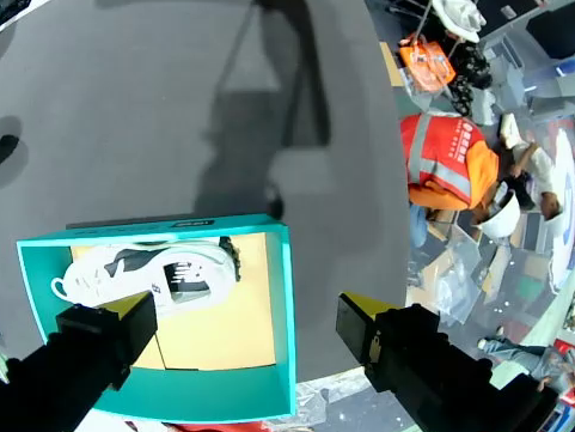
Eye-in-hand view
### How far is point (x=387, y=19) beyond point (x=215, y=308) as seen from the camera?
Approx. 89.3 cm

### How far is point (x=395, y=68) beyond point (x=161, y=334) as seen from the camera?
Approx. 89.4 cm

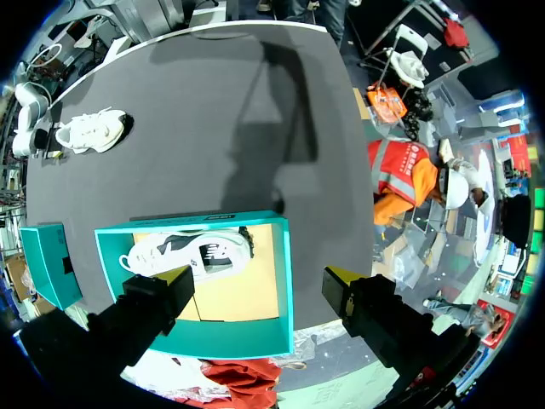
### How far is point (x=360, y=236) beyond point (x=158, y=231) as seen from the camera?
Approx. 18.1 cm

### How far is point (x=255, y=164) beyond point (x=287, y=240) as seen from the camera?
Approx. 12.9 cm

